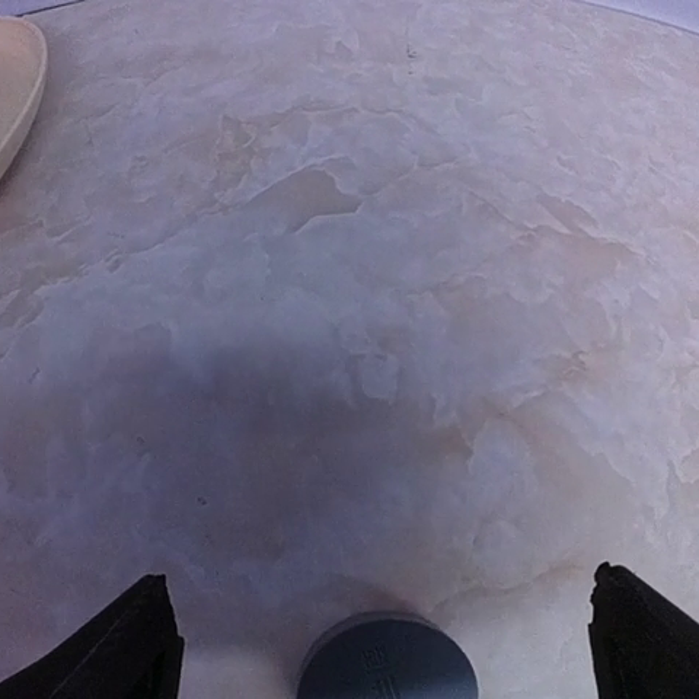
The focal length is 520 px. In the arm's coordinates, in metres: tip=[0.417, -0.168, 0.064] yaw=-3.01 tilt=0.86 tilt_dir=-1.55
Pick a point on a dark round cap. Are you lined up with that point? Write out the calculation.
Dark round cap: at (373, 656)
Going straight down, the gripper lands at: (361, 588)
Offset right in the picture ≈ 0.002 m
Offset up in the picture ≈ -0.018 m
Picture right, in the arm's axes = (cos(yaw), sin(yaw)) = (cos(-3.01), sin(-3.01)) = (-0.991, -0.131)
Picture up, in the arm's axes = (-sin(yaw), cos(yaw)) = (0.131, -0.991)
Move = offset right × picture right + offset up × picture up = 0.002 × (-0.991, -0.131) + (-0.018) × (0.131, -0.991) = (-0.004, 0.018) m
Target = tip + move = (0.417, -0.168) + (-0.004, 0.018) = (0.413, -0.150) m
Distance to move = √((-0.004)² + 0.018²) = 0.018 m
Lined up (within 0.02 m)? 0.018 < 0.02, so yes
